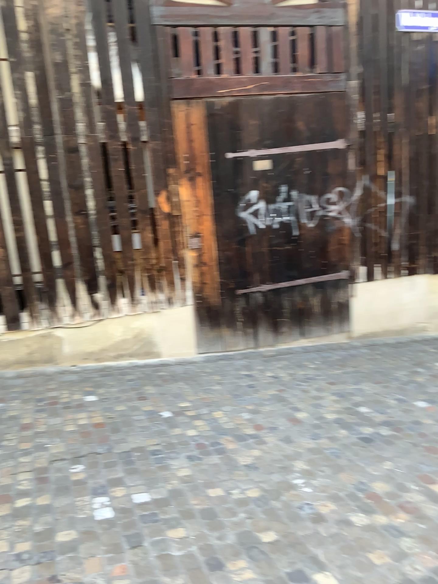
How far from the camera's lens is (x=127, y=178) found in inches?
179

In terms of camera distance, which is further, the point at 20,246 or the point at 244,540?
the point at 20,246

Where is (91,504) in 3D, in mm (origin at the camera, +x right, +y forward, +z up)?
(-678, 2561, -1127)

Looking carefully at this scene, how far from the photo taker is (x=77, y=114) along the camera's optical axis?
433 centimetres

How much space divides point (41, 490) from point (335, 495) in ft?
5.34

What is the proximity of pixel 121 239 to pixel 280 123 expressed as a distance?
1974 mm

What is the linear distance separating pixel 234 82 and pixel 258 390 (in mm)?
2925

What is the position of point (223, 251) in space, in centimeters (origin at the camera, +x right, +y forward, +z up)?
(4, 496, 40)

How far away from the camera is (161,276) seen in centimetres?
482

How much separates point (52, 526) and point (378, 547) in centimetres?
157

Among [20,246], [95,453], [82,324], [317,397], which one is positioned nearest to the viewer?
[95,453]

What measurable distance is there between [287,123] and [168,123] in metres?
1.21

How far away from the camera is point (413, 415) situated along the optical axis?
12.1 ft

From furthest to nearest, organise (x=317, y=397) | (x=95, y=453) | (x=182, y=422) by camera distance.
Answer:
1. (x=317, y=397)
2. (x=182, y=422)
3. (x=95, y=453)

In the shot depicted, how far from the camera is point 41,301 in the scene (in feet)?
14.8

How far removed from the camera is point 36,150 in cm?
431

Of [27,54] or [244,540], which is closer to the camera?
[244,540]

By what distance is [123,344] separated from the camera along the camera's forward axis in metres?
4.85

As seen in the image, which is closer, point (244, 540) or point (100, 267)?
point (244, 540)

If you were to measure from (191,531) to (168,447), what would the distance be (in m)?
0.87

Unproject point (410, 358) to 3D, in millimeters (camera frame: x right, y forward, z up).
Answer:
(1944, 4953, -692)

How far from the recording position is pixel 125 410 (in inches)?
147

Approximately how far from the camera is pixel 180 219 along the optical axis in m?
4.77
